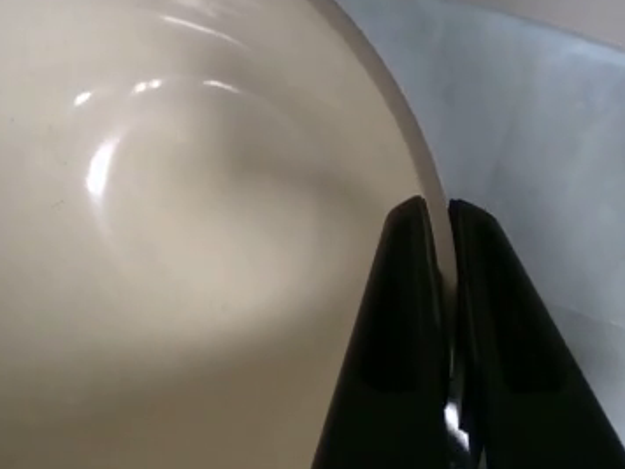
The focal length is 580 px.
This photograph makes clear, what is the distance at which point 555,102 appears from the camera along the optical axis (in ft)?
1.858

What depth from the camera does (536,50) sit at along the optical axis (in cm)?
56.1

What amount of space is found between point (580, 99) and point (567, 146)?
0.050 m

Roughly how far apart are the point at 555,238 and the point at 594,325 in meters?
0.110

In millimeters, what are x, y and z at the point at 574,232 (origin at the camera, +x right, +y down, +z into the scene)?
(284, -2, 588)

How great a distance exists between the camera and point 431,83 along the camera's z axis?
0.592m

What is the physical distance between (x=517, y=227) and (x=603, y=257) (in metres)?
0.099

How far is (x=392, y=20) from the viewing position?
593 millimetres

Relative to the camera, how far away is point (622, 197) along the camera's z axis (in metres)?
0.569

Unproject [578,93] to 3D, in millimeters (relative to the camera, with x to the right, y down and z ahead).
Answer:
(275, -146, 559)

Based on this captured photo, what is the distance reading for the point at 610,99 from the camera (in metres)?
0.553

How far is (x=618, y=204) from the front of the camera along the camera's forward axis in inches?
22.51

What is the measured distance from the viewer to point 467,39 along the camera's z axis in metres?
0.575

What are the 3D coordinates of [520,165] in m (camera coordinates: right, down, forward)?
(0.222, -0.073, 0.588)

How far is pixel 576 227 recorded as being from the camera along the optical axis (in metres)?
0.586

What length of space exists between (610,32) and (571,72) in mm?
81
